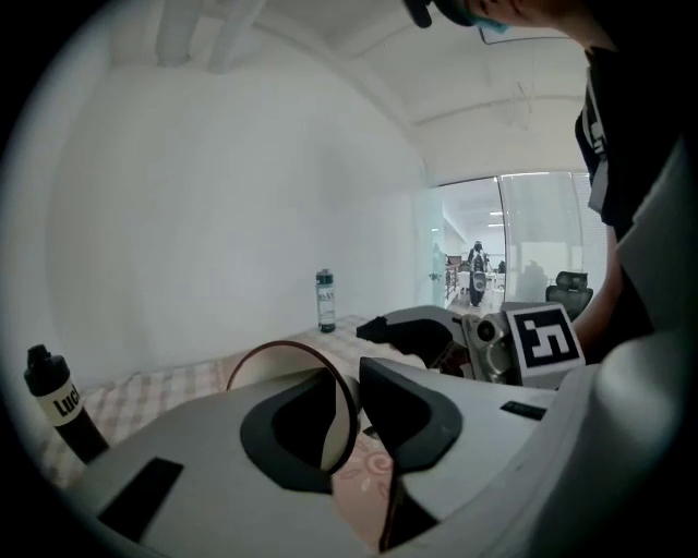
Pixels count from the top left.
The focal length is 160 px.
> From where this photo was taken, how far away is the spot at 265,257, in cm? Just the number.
55.9
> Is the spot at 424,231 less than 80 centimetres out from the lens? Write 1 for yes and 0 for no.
0
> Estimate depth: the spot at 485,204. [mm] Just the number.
2612
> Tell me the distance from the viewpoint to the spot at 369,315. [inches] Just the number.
40.2
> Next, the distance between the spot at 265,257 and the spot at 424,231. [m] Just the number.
1.693
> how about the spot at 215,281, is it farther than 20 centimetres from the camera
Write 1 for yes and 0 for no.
1
